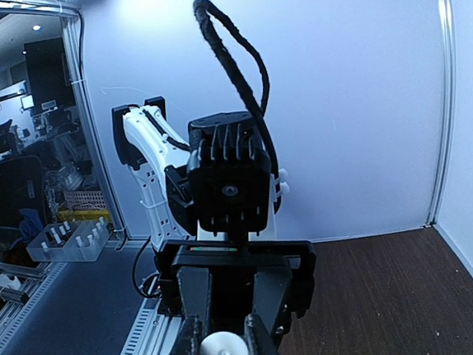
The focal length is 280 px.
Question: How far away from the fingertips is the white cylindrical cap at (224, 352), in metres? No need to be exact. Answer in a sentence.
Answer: The distance from the fingertips to the white cylindrical cap at (224, 352) is 0.02 meters.

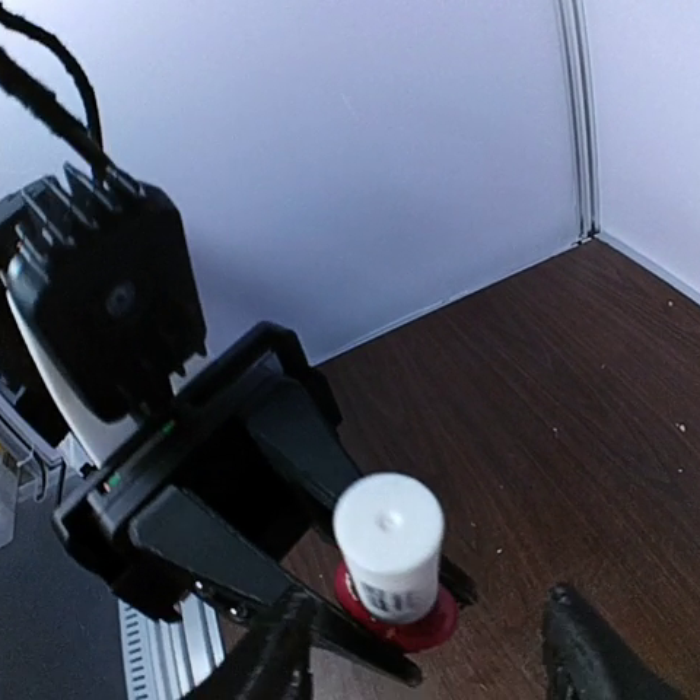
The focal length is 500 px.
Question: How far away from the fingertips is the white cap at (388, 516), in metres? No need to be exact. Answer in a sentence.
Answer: The distance from the fingertips to the white cap at (388, 516) is 0.04 meters.

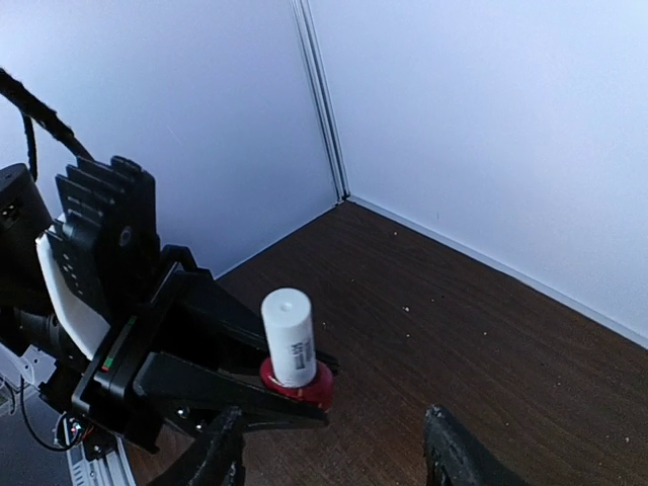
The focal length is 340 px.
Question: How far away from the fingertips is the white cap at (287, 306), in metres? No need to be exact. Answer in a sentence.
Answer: The distance from the fingertips to the white cap is 0.04 meters.

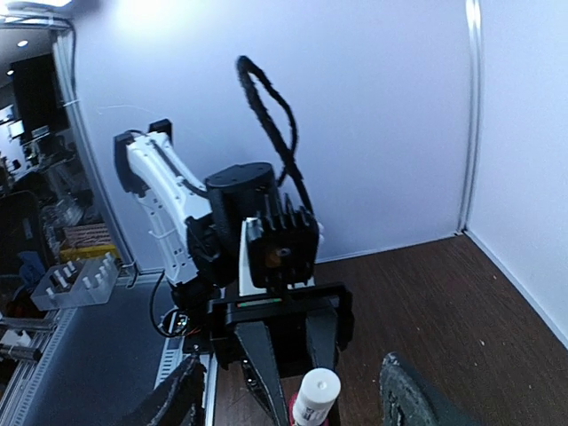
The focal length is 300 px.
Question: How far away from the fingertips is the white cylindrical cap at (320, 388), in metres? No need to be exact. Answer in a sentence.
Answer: The distance from the fingertips to the white cylindrical cap at (320, 388) is 0.02 meters.

